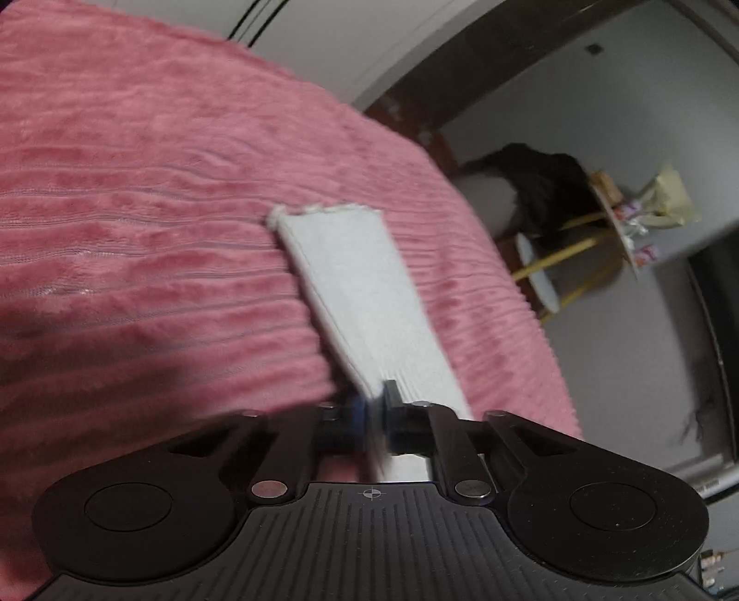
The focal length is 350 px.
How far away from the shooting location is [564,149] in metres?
1.469

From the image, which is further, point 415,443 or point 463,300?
point 463,300

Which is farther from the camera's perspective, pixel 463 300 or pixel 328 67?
pixel 328 67

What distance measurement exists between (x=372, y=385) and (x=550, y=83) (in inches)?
84.52

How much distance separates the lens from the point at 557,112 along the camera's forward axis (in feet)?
4.839

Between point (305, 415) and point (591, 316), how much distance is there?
1.662 metres

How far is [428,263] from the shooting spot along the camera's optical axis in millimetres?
247

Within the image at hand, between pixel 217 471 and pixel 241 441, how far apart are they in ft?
0.048

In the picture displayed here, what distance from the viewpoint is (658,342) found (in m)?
1.162

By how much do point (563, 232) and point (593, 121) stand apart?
2.239 ft

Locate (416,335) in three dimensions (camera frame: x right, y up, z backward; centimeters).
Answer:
(2.2, -1.3, -17.8)

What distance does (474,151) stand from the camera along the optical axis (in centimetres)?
182.0

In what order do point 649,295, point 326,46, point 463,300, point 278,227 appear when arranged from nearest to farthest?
point 278,227 → point 463,300 → point 326,46 → point 649,295

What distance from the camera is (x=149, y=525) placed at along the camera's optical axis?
0.044m

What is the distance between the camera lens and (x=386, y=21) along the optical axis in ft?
2.265

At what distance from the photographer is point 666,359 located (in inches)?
44.33

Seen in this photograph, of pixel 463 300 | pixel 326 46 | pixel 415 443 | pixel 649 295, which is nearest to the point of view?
pixel 415 443

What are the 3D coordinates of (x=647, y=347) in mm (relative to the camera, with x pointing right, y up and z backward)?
(1236, -168, -1197)

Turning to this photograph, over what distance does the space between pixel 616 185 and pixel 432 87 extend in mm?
1399

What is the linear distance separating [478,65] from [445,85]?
0.275 meters

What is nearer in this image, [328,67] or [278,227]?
[278,227]

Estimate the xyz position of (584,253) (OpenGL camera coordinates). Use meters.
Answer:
(0.984, 0.267, -1.393)

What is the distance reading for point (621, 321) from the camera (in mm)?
1293
